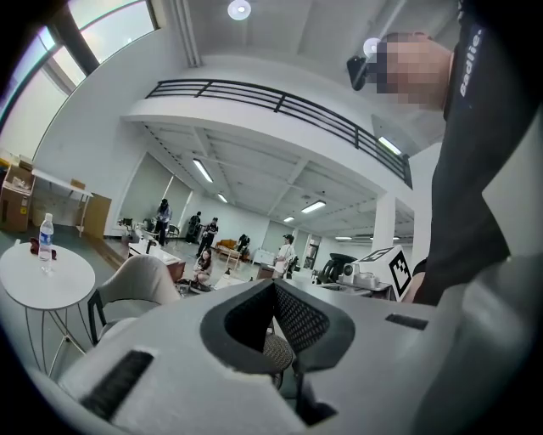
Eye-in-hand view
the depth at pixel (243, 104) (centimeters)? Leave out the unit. 154.6
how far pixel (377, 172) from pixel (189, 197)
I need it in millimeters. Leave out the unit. 5825
